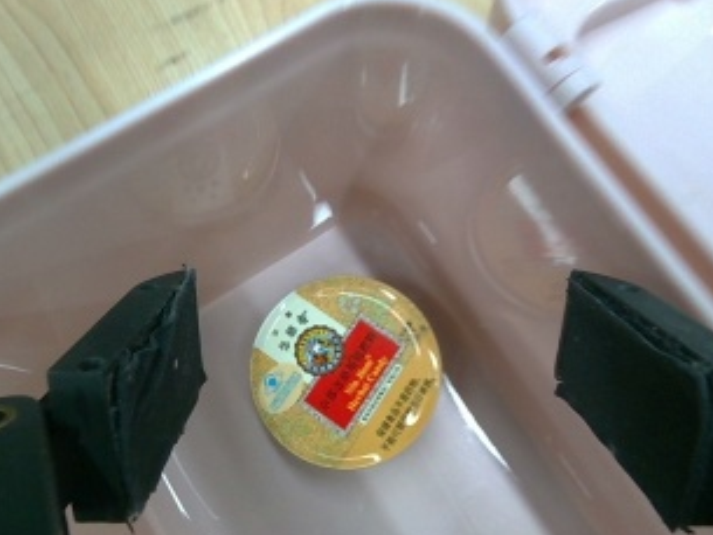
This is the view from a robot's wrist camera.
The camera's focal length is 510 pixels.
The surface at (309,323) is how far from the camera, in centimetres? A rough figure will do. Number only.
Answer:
19
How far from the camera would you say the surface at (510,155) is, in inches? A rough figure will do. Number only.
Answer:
5
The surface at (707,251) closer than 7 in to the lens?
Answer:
Yes.
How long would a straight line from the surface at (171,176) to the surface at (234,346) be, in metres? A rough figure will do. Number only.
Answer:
0.11
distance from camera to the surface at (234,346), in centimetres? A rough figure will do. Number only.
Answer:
21
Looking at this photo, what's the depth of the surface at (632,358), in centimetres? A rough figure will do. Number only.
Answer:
8
